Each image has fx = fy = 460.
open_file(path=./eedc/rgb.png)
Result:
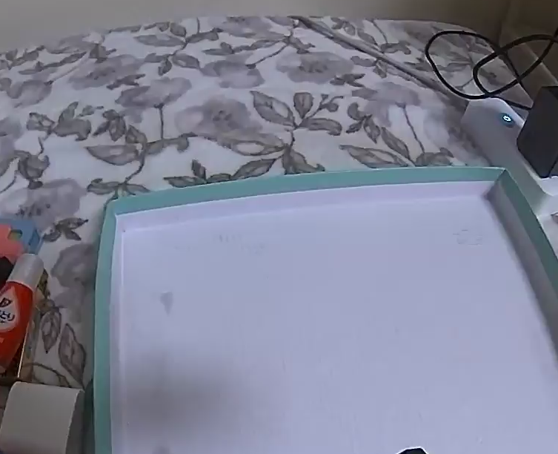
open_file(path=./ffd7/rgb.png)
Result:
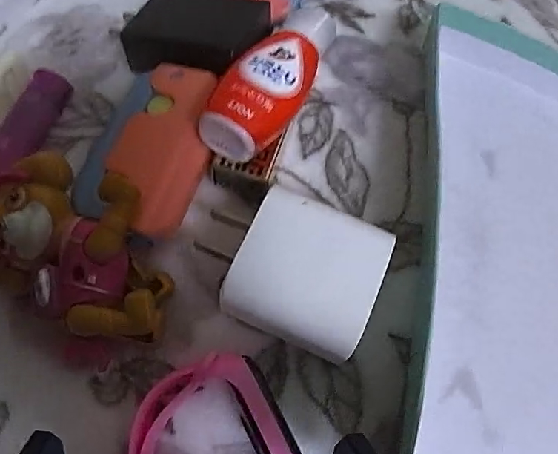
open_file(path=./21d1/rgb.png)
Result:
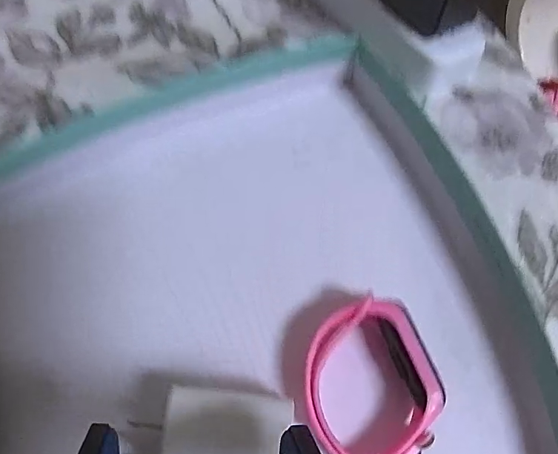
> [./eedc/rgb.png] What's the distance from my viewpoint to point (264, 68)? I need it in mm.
439 mm
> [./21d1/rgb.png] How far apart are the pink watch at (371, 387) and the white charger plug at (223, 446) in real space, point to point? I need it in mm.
66 mm
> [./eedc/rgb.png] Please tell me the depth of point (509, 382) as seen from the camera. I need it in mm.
248 mm
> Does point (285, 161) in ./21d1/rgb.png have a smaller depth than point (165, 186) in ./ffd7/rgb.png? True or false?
false
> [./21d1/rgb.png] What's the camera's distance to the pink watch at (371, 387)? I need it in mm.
171 mm
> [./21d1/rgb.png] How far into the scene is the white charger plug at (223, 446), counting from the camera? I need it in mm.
134 mm
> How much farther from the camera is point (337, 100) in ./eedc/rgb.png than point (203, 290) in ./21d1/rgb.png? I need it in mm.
214 mm
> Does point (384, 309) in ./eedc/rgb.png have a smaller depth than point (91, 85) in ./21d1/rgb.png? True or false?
false
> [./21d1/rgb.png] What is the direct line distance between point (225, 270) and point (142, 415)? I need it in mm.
68 mm
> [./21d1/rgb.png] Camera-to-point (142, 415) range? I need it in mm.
161 mm
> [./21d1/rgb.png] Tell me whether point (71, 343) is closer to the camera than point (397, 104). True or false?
true
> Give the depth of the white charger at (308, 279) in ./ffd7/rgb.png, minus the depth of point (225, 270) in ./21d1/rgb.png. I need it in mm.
-59 mm
